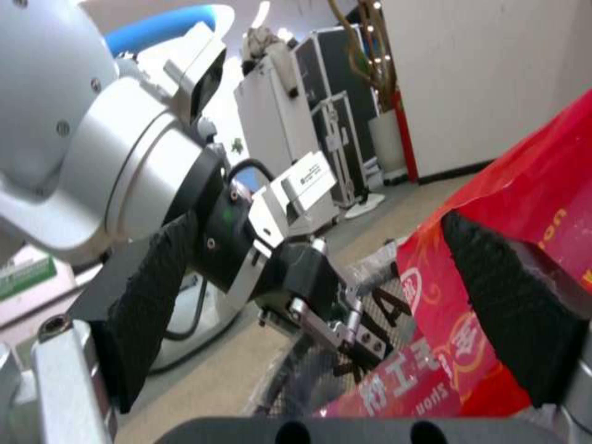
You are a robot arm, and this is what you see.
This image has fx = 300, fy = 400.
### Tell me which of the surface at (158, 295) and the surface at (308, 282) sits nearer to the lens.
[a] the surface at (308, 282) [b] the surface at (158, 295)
b

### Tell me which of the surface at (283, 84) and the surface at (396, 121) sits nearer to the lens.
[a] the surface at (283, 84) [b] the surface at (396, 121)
a

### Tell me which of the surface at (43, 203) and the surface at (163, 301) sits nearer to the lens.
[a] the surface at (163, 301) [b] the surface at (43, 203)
a

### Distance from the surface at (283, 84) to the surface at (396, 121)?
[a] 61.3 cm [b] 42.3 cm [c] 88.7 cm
c

